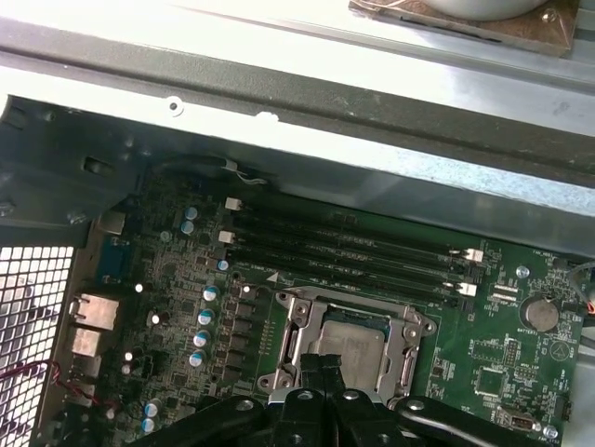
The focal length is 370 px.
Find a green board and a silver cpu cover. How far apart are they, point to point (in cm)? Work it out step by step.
Green board: at (484, 362), depth ≈ 23.1 cm
Silver cpu cover: at (375, 334), depth ≈ 22.4 cm
Gap across the image ≈ 7.4 cm
Depth gap = 23.1 − 22.4 = 0.7 cm
Straight-line distance = √(gap across the image² + depth gap²) = √(7.4² + 0.7²) = 7.4 cm
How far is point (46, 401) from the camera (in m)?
0.200
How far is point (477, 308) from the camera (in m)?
0.233
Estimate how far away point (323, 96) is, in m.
0.087
